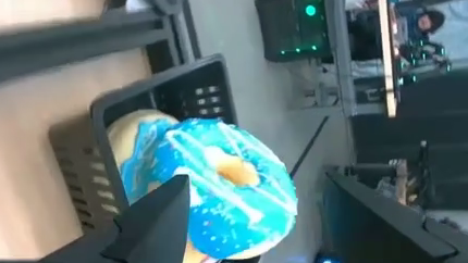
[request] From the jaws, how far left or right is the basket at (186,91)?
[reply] 39 millimeters to the left.
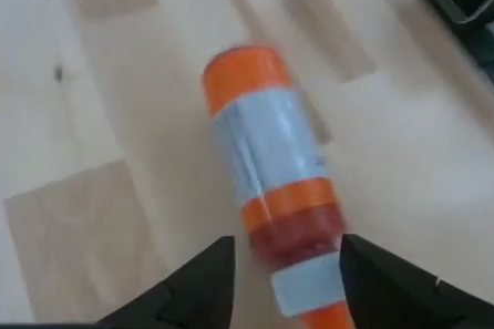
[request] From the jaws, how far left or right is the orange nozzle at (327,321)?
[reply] 11 millimeters to the right.
